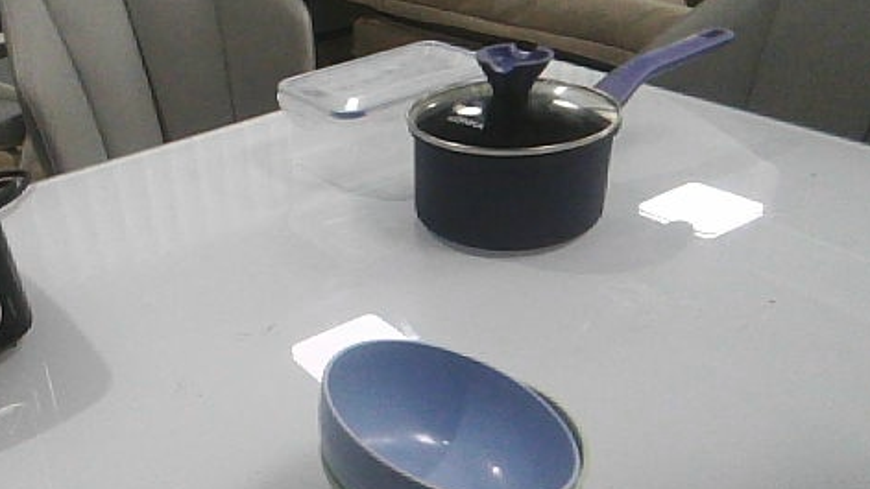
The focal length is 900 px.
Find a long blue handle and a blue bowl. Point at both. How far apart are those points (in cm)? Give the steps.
Long blue handle: at (621, 82), depth ≈ 79.8 cm
Blue bowl: at (433, 436), depth ≈ 51.6 cm
Difference in the image plane ≈ 35.4 cm
Depth difference = 79.8 - 51.6 = 28.2 cm
Distance = √(difference in the image plane² + depth difference²) = √(35.4² + 28.2²) = 45.3 cm
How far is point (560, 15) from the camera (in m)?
1.599
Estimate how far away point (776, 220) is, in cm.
75.3
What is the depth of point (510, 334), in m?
0.645
